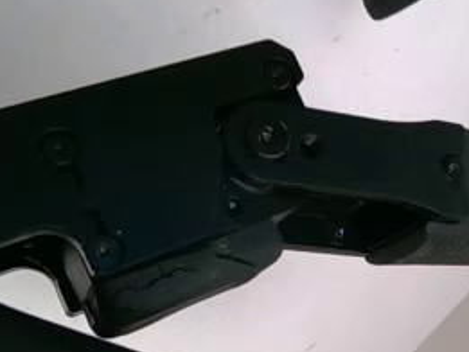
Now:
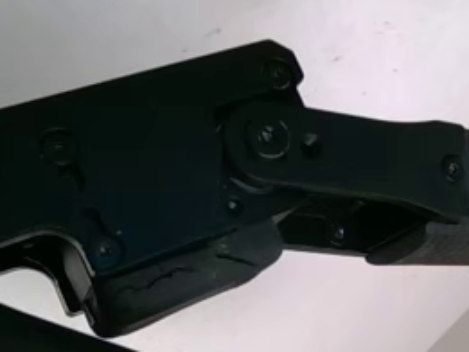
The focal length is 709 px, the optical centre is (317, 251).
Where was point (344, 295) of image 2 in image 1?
[346, 279]
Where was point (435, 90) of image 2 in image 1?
[435, 70]
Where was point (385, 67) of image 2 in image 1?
[385, 47]
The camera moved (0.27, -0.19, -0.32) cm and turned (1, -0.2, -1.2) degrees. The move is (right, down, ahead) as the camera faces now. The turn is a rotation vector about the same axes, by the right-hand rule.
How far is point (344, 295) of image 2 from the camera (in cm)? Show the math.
In image 1: (346, 279)
Lens distortion: small
Corrected for the turn = (346, 279) rotated by (-1, 0.2, 1.2) degrees = (348, 292)
Shift in x = 348 - 344 = 4 px, too small to triangulate
Depth by eye: about 56.8 cm
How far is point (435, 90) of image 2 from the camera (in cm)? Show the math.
In image 1: (435, 70)
Lens distortion: small
Corrected for the turn = (435, 70) rotated by (-1, 0.2, 1.2) degrees = (441, 86)
Shift in x = 441 - 435 = 6 px, too small to triangulate
Depth by eye: about 44.9 cm
